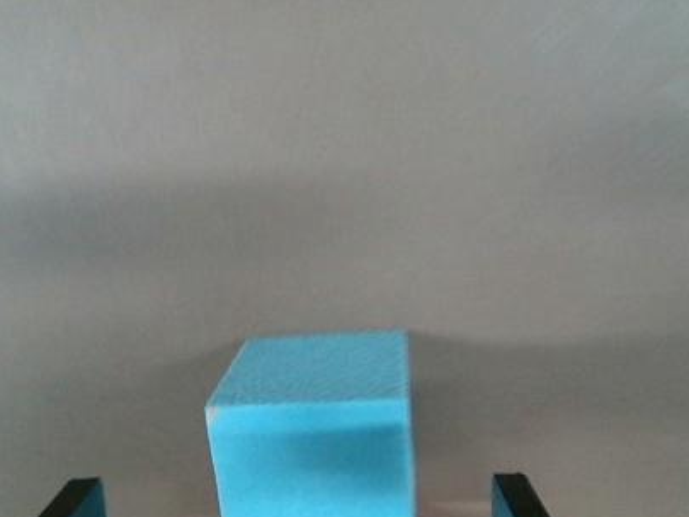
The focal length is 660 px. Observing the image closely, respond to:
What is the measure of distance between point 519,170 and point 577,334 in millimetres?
63

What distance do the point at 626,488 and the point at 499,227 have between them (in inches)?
4.38

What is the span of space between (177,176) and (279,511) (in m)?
0.122

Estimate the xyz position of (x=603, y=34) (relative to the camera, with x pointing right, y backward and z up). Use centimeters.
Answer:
(8.4, -21.2, 7.3)

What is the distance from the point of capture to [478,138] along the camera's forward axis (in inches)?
8.83

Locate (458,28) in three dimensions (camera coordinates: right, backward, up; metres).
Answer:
(0.038, -0.217, 0.077)

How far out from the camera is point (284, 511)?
17.7cm

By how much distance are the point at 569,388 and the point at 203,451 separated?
141 mm

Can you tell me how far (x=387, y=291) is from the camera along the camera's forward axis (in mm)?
239

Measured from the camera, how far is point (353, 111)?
226 mm

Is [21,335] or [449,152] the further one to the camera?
[21,335]

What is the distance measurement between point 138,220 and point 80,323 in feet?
0.157

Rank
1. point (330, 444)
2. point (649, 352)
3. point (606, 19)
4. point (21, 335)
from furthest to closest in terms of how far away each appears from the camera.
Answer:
point (21, 335) > point (649, 352) > point (606, 19) > point (330, 444)

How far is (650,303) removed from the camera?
0.760 ft

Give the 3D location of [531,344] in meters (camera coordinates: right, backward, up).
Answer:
(0.068, -0.238, -0.031)

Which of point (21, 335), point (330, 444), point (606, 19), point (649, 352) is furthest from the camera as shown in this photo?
point (21, 335)

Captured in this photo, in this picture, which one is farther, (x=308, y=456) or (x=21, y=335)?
(x=21, y=335)

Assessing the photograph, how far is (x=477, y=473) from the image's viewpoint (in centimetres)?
25.1

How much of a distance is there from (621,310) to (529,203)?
5.1cm

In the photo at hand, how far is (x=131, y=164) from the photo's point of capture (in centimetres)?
23.7

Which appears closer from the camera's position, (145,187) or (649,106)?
(649,106)

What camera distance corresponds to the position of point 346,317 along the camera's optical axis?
242mm

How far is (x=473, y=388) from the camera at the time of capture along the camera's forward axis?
9.60 inches
